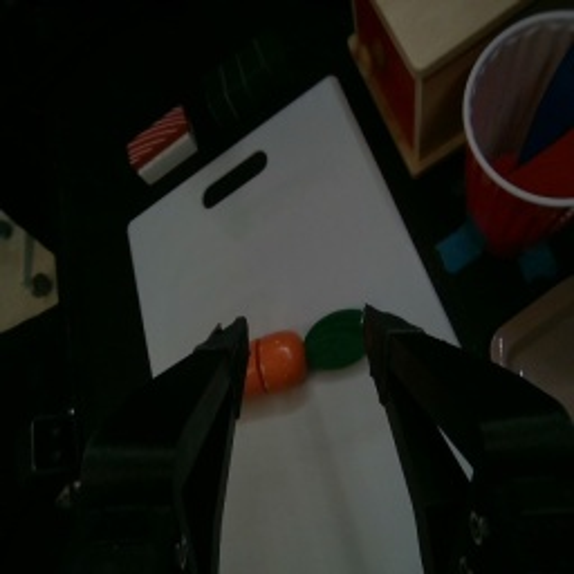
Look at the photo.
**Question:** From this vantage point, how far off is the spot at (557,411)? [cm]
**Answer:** That's 7.3 cm.

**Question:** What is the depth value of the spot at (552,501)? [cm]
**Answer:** I'd say 6.8 cm.

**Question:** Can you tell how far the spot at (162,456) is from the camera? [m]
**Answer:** Close to 0.070 m.

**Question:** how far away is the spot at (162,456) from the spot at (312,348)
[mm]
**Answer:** Looks like 246 mm.

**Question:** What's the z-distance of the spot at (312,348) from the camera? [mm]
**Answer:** That's 311 mm.

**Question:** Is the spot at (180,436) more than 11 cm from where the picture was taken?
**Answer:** no

